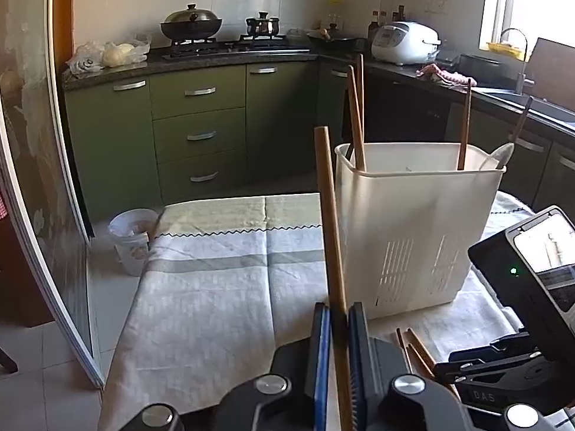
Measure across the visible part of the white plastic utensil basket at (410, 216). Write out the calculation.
Real size ≈ 16.1 cm
Edges: (419, 143), (422, 307)
Size in the image = √((422 - 419)² + (307 - 143)²) = 164 px
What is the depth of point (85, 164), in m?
1.352
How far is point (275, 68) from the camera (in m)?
1.664
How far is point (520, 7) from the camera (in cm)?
138.6
